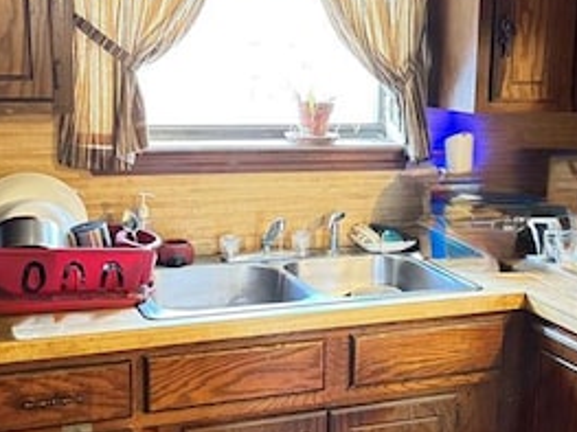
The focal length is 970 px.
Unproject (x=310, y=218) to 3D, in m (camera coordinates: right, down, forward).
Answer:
(0.07, 0.01, 2.85)

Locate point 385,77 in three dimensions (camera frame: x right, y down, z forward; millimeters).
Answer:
(284, -403, 2813)

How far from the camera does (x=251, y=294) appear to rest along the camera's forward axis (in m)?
2.68

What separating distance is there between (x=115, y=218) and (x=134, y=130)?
0.25 meters

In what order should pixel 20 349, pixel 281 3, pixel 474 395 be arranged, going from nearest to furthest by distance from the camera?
pixel 20 349 < pixel 474 395 < pixel 281 3

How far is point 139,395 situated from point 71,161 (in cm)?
74

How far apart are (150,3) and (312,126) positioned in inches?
22.7

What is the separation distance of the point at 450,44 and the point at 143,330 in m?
1.29

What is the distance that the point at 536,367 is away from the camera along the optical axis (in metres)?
2.37

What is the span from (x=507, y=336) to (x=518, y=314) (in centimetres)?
6

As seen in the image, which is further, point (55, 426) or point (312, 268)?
point (312, 268)

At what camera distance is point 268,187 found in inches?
110

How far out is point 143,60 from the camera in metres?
2.59

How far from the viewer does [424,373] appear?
2.33m

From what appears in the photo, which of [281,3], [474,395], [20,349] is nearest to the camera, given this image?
[20,349]

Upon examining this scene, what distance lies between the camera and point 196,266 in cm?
264

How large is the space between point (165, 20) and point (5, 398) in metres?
1.08

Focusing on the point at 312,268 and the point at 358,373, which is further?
the point at 312,268

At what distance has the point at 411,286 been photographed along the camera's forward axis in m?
2.69

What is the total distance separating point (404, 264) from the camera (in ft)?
8.90

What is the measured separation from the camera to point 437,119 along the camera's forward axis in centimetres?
297

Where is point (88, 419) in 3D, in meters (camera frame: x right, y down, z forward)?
(-0.42, 0.43, 2.10)

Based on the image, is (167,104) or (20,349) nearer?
(20,349)
